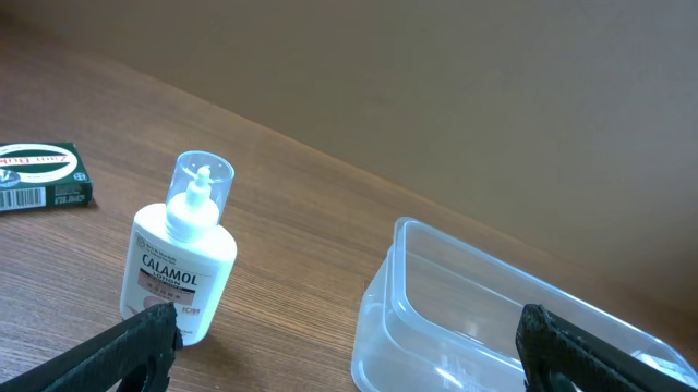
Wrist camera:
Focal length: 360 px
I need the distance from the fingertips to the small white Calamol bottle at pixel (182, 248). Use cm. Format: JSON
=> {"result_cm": 13.4}
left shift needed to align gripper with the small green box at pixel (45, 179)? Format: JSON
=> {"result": true}
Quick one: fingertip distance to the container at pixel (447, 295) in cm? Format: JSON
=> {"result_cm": 29.7}
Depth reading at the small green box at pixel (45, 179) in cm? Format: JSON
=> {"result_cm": 27.7}
